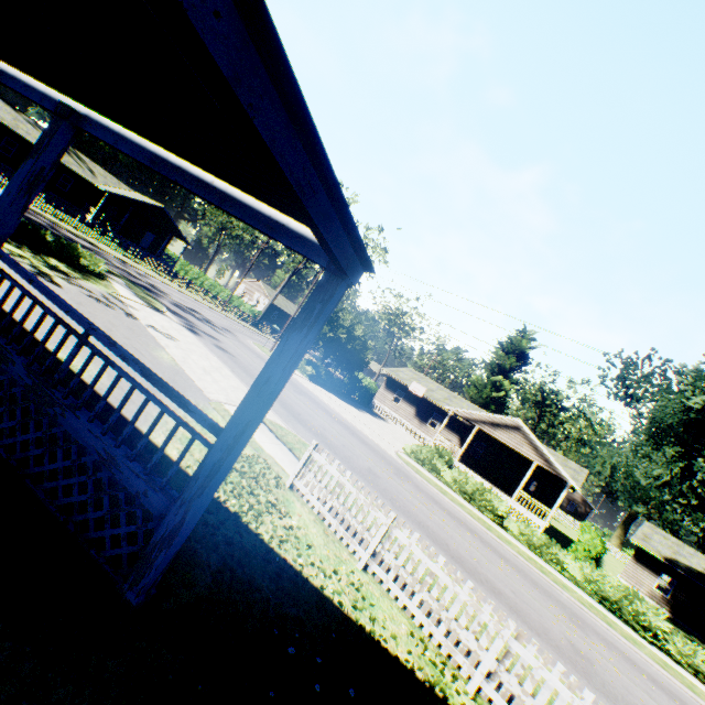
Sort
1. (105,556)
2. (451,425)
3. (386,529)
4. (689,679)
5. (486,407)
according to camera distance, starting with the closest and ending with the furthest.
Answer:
(105,556) < (386,529) < (689,679) < (451,425) < (486,407)

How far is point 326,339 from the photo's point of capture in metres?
31.4

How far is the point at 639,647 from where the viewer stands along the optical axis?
13789 millimetres

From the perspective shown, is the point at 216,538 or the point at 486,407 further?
the point at 486,407

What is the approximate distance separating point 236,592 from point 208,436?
4.46m

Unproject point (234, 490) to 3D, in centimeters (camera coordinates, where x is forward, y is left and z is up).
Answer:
(686, 231, -269)

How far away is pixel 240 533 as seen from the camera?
5.79 metres

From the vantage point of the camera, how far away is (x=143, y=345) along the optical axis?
12.1m

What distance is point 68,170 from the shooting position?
129 feet

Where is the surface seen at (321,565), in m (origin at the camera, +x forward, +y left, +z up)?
(6.39, 0.57, -3.86)

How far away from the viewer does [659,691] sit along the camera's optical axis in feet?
35.6

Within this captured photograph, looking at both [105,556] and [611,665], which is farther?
[611,665]

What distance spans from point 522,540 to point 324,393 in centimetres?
1610

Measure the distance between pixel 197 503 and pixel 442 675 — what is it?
198 inches

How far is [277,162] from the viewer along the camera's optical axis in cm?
201

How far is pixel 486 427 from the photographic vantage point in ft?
96.8

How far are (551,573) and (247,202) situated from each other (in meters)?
20.3

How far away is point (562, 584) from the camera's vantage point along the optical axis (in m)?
15.8

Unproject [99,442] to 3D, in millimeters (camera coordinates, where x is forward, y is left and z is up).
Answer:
(4145, 2972, -1056)

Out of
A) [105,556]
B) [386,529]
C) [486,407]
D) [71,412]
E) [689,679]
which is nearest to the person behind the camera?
[105,556]

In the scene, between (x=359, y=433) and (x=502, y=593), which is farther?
(x=359, y=433)

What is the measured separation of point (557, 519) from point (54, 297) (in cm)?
6832

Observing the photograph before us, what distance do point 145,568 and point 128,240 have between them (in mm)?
47672
